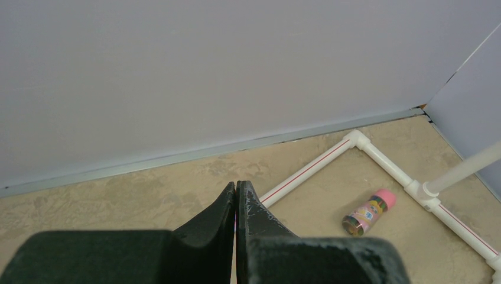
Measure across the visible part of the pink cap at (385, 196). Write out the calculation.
Real size ≈ 3.9 cm
Edge pixels: (379, 190), (393, 204)
Size in pixels = √((393 - 379)² + (204 - 190)²) = 20 px
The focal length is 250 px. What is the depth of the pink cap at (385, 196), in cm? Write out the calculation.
Depth = focal length × real size / size in pixels = 250 × 3.9 / 20 = 48.8 cm
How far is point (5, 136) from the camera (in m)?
0.409
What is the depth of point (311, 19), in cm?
40.8
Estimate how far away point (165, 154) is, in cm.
55.6
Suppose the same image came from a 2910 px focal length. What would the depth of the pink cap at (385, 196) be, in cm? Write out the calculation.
Depth = focal length × real size / size in pixels = 2910 × 3.9 / 20 = 567.5 cm
